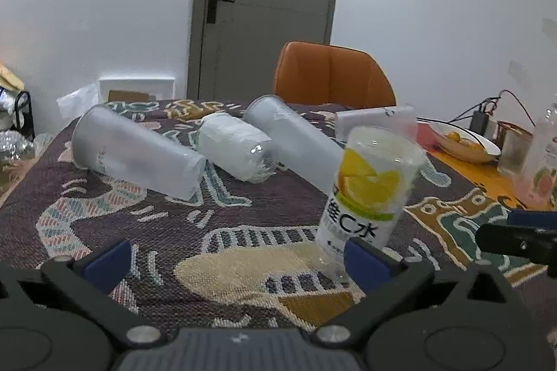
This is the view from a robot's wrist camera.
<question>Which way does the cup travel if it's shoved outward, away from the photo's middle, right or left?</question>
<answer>left</answer>
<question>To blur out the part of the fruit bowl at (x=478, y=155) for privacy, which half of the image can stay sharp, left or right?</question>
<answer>left</answer>
